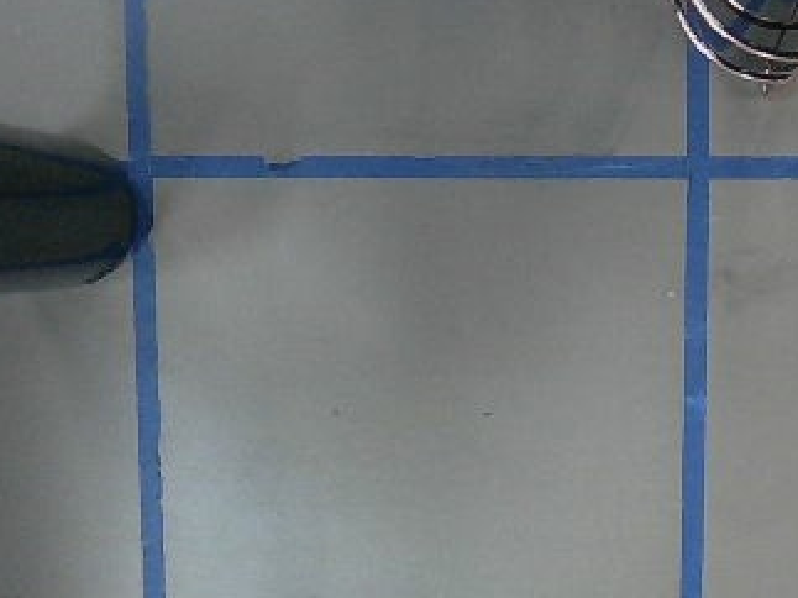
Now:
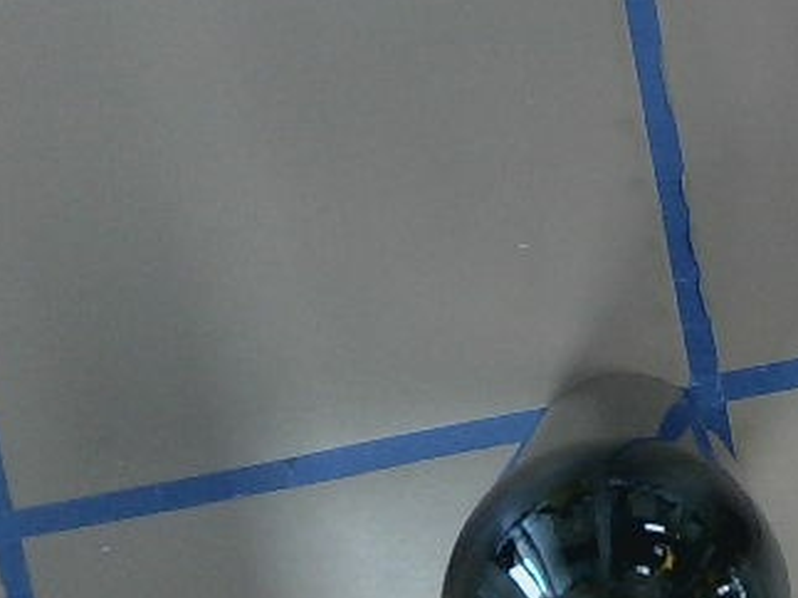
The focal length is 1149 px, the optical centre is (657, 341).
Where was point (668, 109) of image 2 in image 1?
out of view
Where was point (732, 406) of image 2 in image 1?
[156, 181]
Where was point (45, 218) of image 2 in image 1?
out of view
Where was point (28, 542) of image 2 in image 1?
out of view
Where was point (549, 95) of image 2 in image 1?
out of view
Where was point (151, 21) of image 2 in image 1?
out of view
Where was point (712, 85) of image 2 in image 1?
out of view
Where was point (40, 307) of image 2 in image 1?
out of view
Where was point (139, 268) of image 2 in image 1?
out of view
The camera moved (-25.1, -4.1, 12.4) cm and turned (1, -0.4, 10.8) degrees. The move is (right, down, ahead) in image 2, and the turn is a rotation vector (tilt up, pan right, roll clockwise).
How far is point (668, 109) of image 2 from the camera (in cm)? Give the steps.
Match in image 1: out of view, so can't triangulate
Depth by eye ~ 37.7 cm
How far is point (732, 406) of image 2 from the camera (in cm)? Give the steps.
Match in image 1: (156, 181)
Lens distortion: small
Without the rotation = (156, 181) rotated by (-1, 0.4, -10.8) degrees = (147, 297)
Parallax in x = 147 - 732 = -585 px
Pixels from centre = 147 - 657 = -510 px
Depth = (focal length * move right - pixels from centre * move ahead) / parallax = (1149 * (-25.1) - (-510) * 12.4) / (-585) = (-28839.9 - (-6324)) / (-585) = -22515.9 / (-585) = 38.5 cm
